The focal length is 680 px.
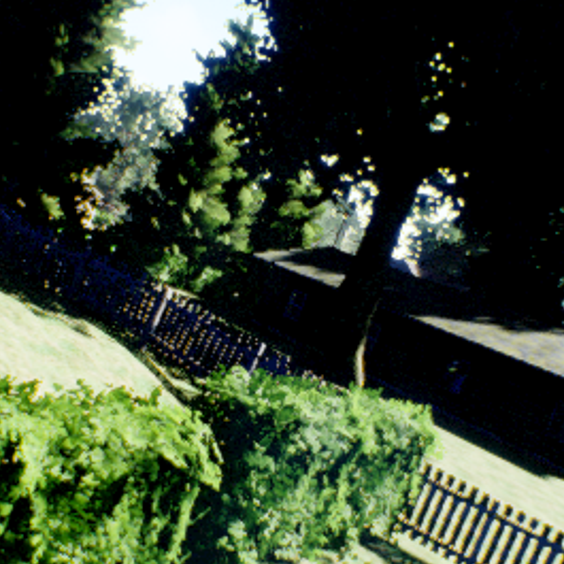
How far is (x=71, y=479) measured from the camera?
4.95 m

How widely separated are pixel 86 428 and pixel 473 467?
1771 centimetres

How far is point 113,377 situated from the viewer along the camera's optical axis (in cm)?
1085

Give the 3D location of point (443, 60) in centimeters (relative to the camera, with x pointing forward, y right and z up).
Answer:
(3208, 733, 994)

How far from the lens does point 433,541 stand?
10.6 metres

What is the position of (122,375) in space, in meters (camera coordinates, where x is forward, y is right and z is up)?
(11.20, -2.68, -1.61)

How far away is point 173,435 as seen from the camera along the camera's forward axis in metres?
5.66

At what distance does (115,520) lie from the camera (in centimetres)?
563

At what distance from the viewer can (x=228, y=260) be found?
4617 cm

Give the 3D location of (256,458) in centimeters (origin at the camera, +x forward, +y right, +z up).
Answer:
(699, -28, -187)

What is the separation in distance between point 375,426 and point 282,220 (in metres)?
42.2

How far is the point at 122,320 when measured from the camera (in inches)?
565

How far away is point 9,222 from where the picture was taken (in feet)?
54.7

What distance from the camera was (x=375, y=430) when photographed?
9053 millimetres
